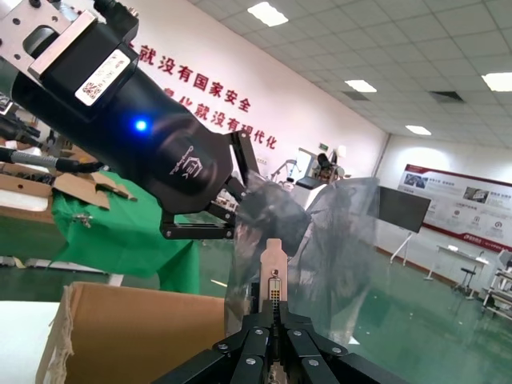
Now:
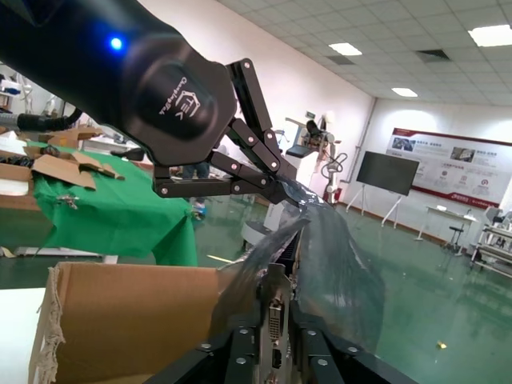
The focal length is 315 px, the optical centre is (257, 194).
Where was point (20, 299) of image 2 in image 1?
[32, 312]
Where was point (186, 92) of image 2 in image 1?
[191, 158]
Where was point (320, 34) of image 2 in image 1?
[336, 70]
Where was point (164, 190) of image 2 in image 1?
[168, 233]
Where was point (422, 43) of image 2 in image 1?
[436, 85]
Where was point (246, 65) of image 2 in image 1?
[243, 135]
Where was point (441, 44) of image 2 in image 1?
[454, 86]
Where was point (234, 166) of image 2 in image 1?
[227, 216]
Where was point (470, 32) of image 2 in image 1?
[484, 77]
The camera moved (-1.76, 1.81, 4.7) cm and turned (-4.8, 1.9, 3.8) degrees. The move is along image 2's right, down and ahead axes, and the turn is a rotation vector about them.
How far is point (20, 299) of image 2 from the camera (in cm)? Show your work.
Same point in image 1: (32, 312)
Lens distortion: small
With the camera's turn undone = (32, 312) rotated by (4.8, -1.9, -3.8) degrees = (30, 300)
Parallax in x = 30 − 20 = 10 px
Pixels from centre = 30 − 257 = -227 px
Depth = (focal length × move right − pixels from centre × move ahead) ÷ parallax = (315 × (-1.76) − (-227) × 4.7) ÷ 10 = (-554.4 − (-1066.9)) ÷ 10 = 512.5 ÷ 10 = 51.2 cm
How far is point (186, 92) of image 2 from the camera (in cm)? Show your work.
Same point in image 1: (191, 158)
Lens distortion: small
With the camera's turn undone = (191, 158) rotated by (4.8, -1.9, -3.8) degrees = (176, 136)
Parallax in y = 136 − 92 = 44 px
Pixels from centre = 136 − 194 = -58 px
Depth = (focal length × move down − pixels from centre × move ahead) ÷ parallax = (315 × 1.81 − (-58) × 4.7) ÷ 44 = (570.15 − (-272.6)) ÷ 44 = 842.75 ÷ 44 = 19.2 cm
